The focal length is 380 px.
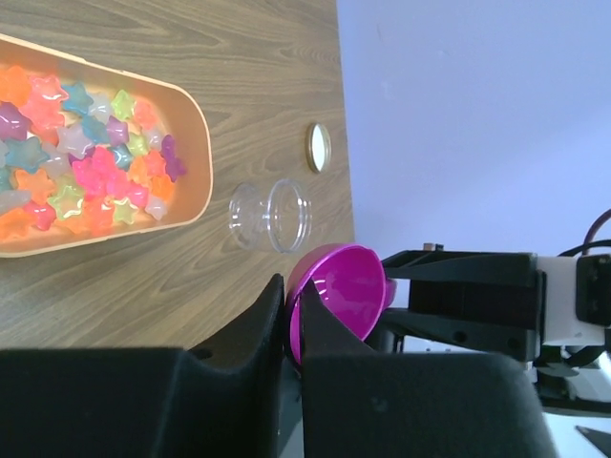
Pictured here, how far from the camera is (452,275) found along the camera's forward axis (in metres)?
0.254

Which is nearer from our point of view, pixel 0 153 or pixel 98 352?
pixel 98 352

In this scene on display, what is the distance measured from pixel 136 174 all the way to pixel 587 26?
762 millimetres

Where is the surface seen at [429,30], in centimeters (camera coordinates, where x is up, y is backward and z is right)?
(39.2, -71.3, 23.3)

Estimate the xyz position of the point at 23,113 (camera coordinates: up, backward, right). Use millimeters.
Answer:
(67, -206, -158)

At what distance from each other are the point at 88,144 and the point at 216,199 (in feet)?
0.512

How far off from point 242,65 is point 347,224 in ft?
1.475

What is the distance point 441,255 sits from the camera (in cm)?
27.4

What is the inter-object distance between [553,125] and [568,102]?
4.3cm

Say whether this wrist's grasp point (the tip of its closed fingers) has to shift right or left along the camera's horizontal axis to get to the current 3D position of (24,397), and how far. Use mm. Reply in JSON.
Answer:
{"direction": "left", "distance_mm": 17}

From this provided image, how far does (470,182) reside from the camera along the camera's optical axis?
2.506 ft

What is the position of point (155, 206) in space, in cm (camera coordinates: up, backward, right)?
(2.1, -29.6, -12.2)

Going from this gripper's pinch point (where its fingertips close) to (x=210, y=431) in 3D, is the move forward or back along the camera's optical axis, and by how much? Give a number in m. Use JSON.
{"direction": "back", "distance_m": 0.107}

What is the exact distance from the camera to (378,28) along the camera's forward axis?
0.743m

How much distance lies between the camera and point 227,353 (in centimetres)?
7.2

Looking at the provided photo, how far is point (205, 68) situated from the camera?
1.206ft

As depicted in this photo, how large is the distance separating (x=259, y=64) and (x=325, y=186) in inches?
10.75

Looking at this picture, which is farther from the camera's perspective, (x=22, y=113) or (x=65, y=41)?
(x=65, y=41)

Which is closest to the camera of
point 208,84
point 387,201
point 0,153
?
point 0,153

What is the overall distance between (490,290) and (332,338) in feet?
0.697

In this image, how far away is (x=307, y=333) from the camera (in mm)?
86

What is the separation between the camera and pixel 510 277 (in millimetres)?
243

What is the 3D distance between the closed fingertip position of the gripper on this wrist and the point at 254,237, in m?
0.309

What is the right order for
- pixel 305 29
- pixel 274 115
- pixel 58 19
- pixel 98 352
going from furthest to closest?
pixel 305 29
pixel 274 115
pixel 58 19
pixel 98 352

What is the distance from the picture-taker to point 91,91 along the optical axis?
24.4 cm

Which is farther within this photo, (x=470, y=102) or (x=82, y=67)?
(x=470, y=102)

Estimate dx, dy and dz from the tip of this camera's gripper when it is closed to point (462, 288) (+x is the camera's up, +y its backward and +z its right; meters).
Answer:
(-0.021, -0.119, 0.117)
